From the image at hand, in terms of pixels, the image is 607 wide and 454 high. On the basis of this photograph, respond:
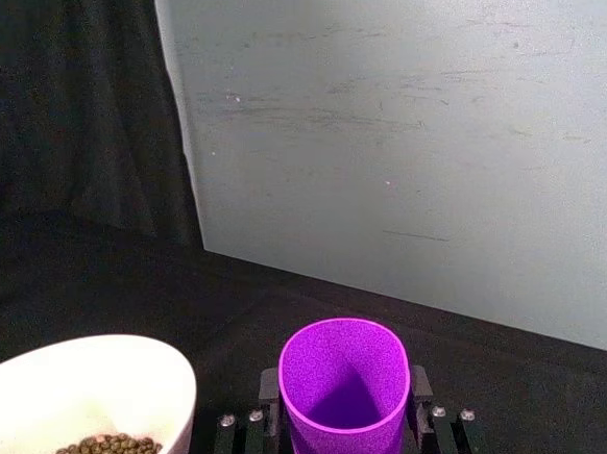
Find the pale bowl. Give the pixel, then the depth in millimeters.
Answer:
(81,389), 247 millimeters

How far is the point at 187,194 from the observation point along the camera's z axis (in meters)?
0.92

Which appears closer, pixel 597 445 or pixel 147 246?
pixel 597 445

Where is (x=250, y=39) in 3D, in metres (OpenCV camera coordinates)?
(-0.096, -0.343, 0.753)

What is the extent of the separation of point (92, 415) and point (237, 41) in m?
0.70

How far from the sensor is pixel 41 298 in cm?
46.1

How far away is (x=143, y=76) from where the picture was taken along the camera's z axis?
823 mm

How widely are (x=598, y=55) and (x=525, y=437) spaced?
1.547 ft

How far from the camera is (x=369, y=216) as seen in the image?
0.74 meters

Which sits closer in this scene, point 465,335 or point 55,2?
point 465,335

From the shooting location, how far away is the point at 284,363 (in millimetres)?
158

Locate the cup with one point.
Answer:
(344, 386)

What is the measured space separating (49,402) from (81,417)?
2.1 centimetres

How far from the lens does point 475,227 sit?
640mm

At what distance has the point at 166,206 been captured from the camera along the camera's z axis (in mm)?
907

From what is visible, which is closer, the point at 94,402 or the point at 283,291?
the point at 94,402

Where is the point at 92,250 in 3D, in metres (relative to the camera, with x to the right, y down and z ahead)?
(-0.294, 0.033, 0.578)

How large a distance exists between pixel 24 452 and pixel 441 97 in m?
0.61

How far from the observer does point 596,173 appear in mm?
530
